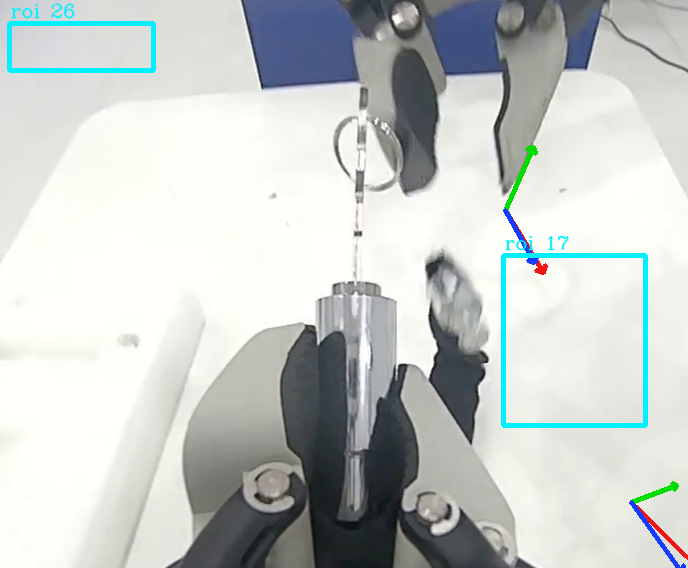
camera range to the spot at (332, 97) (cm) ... 60.5
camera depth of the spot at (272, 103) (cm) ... 60.8
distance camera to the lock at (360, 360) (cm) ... 11.8
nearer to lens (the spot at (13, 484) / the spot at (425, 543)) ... spot at (425, 543)
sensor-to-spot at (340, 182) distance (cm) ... 50.0
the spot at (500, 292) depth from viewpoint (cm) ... 39.1
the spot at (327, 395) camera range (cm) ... 11.6
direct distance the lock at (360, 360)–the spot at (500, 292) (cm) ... 29.6
